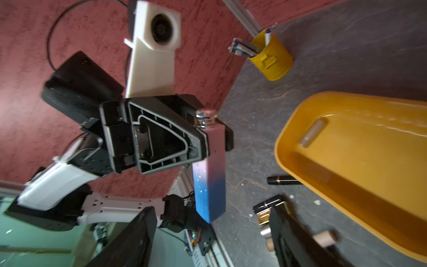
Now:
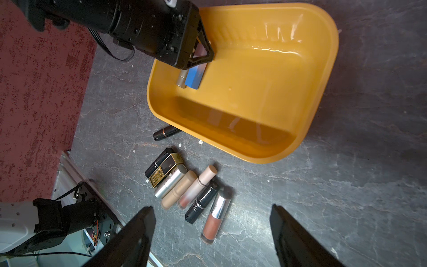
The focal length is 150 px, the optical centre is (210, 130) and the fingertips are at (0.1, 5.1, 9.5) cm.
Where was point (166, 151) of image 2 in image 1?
[278, 197]
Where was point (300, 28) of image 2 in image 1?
out of view
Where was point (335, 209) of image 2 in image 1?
out of view
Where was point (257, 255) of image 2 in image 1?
out of view
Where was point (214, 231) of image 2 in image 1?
out of view
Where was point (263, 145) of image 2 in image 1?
[414, 240]
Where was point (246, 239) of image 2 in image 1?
out of view
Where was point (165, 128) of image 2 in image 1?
[280, 177]
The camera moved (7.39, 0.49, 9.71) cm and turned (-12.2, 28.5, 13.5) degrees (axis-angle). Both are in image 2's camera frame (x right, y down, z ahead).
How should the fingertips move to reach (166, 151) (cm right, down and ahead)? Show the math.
Same point in image 1: (278, 197)
Lens distortion: small
Without the rotation = (278, 197) rotated by (12.2, -28.5, -13.5) degrees = (206, 150)
Shift in x = 206 - 166 = 40 px
Pixels from centre = 206 - 210 = -4 px
Depth = (focal length × move right - pixels from centre × move ahead) / shift = (150 × 7.39 - (-4) × 9.71) / 40 = (1108.5 - (-38.84)) / 40 = 1147.34 / 40 = 28.7 cm
Right of the camera ≈ -8.4 cm
Down from the camera ≈ 3.7 cm
Offset = (right, down, depth) - fingertips = (-8.4, 3.7, 28.7) - (0.1, 5.1, 9.5) = (-8.5, -1.4, 19.2) cm
Is that point where the fingertips would close? no
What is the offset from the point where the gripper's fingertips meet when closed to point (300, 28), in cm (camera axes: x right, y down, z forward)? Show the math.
Same point in image 1: out of view, so can't triangulate
Depth by eye ≈ 17.2 cm
Right of the camera ≈ 10.4 cm
Down from the camera ≈ -10.9 cm
Offset = (right, down, depth) - fingertips = (10.4, -10.9, 17.2) - (0.1, 5.1, 9.5) = (10.3, -16.0, 7.7) cm
Is that point where the fingertips would close? no
